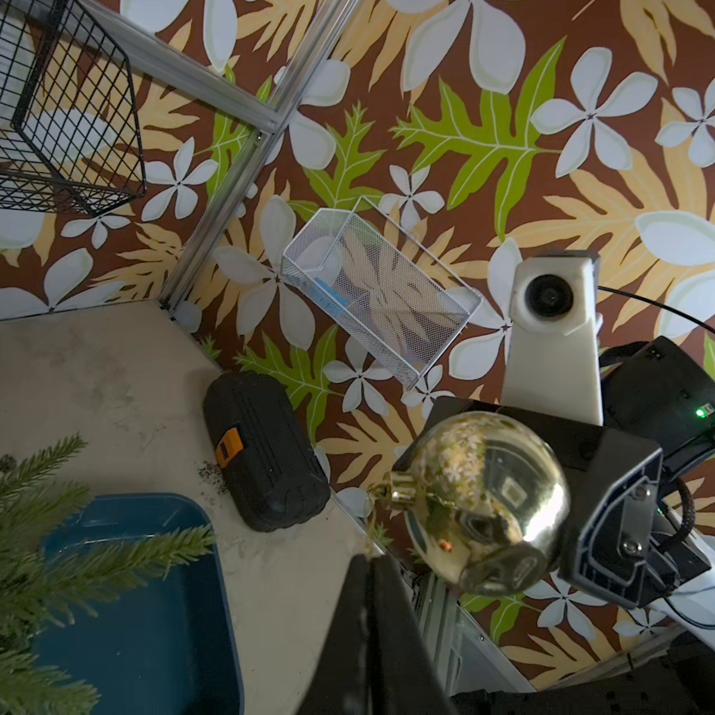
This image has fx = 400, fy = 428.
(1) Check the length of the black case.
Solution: Physically, the black case is about 9.9in in length.
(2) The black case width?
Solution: In reality, the black case is 5.5in wide.
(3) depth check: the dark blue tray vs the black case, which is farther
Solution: Comparing the dark blue tray with the black case, the object at greater depth is the black case.
